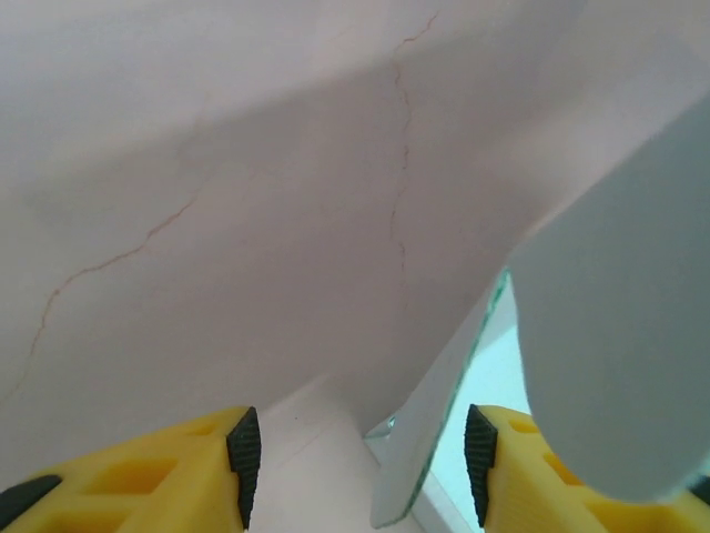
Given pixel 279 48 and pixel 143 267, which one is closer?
pixel 143 267

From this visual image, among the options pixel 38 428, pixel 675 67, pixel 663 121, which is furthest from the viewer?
pixel 675 67

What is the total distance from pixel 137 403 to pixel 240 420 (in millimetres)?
112

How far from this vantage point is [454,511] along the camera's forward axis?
17.9cm

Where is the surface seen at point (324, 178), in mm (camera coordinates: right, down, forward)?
(-17, -47, 235)

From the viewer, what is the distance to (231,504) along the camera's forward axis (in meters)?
0.077

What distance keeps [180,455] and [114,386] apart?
4.84 inches

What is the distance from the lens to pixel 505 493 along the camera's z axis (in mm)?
71

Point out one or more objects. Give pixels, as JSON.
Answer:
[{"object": "paper box", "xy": [621, 333]}]

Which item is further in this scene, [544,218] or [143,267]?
[544,218]

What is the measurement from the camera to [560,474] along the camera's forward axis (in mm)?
68

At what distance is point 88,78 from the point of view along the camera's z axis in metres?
0.227

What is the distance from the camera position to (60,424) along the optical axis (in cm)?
16.3

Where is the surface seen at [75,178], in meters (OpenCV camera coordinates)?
(-0.132, -0.041, 0.203)

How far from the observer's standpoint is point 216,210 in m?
0.213

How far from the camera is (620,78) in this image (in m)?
0.333

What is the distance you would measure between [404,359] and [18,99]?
22.7cm

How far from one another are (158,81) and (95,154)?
0.056 meters
